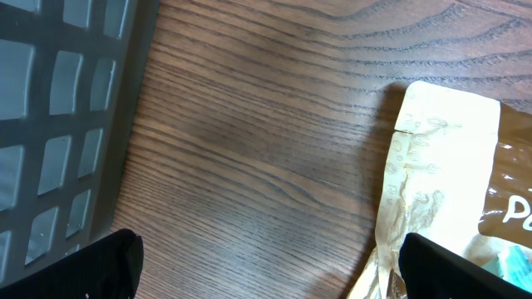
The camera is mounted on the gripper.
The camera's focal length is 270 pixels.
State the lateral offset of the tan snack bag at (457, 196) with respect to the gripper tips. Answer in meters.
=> 0.088 to the right
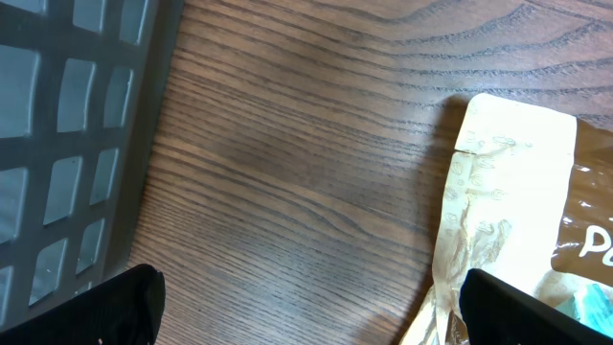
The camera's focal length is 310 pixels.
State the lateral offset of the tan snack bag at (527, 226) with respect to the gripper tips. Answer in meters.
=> 0.088 to the right
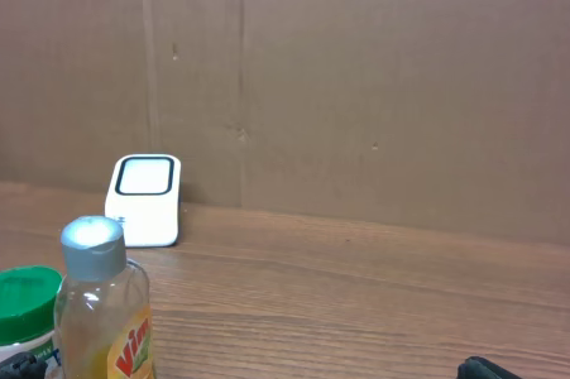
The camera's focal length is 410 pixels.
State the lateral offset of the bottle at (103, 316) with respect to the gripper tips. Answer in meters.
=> 0.083 to the left
